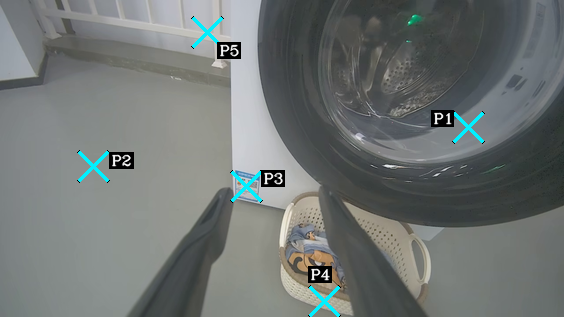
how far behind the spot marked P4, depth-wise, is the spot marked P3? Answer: Approximately 18.0 centimeters
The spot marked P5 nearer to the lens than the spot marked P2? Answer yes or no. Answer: No
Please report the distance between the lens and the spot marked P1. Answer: Approximately 40.6 centimeters
